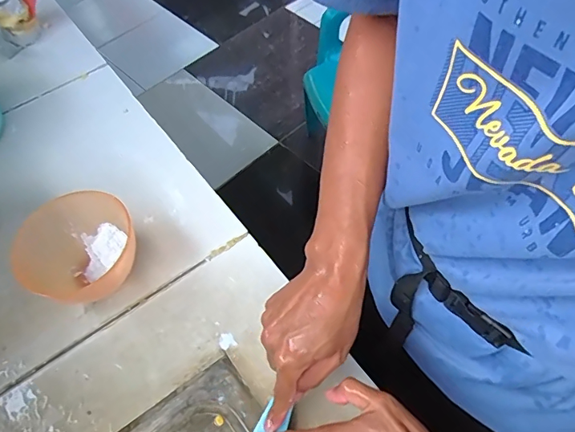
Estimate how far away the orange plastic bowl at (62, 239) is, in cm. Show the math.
Edge pixels: (10, 248), (136, 248)
Actual span ≈ 13.7 cm
Span in pixels = 136 - 10 = 126 px
Focal length ≈ 460 px
Depth = focal length × actual span / span in pixels = 460 × 13.7 / 126 = 50.0 cm
